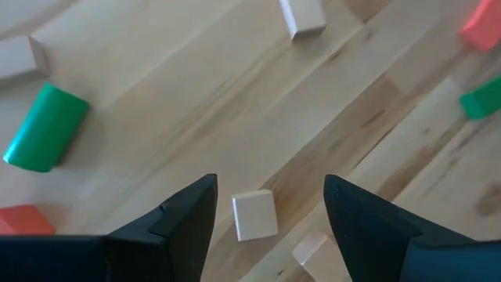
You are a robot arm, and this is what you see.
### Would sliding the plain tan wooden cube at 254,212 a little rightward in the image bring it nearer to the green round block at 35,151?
no

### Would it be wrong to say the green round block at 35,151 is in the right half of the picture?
yes

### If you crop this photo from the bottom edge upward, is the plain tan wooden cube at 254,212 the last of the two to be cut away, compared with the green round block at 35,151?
no

